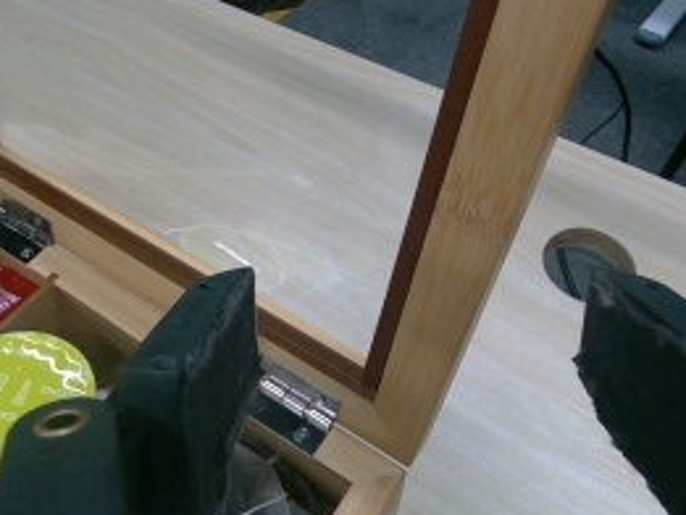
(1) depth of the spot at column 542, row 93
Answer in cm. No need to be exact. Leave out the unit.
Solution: 11
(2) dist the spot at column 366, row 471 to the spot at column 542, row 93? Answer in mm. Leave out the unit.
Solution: 123
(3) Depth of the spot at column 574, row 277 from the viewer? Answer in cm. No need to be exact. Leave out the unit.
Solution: 30
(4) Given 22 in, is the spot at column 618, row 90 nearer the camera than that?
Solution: no
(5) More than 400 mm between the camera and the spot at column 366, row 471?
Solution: no
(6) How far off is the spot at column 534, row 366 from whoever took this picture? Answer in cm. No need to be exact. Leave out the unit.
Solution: 27
